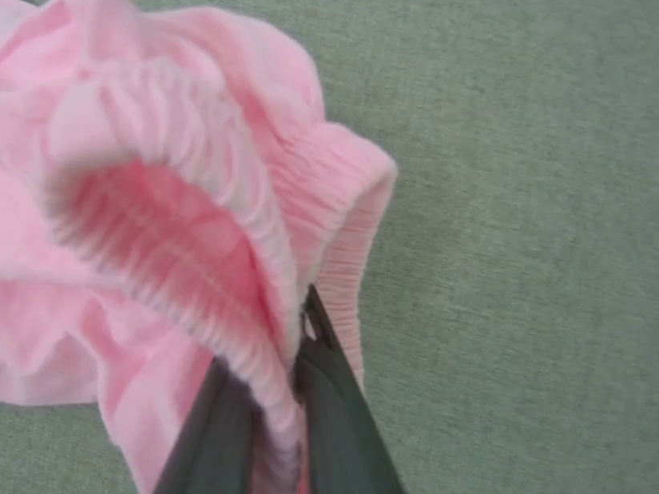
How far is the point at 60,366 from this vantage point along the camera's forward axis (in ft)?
0.434

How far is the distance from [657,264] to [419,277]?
4.09 inches

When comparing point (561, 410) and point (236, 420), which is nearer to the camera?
point (236, 420)

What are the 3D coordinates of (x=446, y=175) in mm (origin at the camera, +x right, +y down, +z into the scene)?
(49, -30, 173)

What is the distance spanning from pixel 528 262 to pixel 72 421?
0.201 m

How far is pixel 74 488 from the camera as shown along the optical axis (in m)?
0.150

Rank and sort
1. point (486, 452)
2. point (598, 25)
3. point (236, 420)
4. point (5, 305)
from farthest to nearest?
point (598, 25)
point (486, 452)
point (5, 305)
point (236, 420)

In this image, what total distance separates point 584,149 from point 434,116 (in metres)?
0.068

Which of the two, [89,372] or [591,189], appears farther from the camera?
[591,189]

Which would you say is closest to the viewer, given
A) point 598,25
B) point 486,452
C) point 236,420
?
point 236,420

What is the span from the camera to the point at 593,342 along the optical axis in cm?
17.2

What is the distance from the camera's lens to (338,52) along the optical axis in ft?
0.582

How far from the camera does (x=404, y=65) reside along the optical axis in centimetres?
18.0

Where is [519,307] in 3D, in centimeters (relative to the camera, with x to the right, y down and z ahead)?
(7.7, 2.5, 17.0)

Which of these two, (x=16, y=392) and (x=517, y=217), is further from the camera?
(x=517, y=217)

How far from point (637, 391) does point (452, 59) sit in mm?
161

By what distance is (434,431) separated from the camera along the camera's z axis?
163mm

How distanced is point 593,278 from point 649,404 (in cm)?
5.5

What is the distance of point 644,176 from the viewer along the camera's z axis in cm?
18.6

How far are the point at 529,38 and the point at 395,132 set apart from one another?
0.273ft

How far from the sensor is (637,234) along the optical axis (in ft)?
0.595

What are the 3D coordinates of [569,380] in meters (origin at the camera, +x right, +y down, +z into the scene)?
(0.096, 0.054, 0.170)

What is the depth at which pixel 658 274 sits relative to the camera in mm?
180
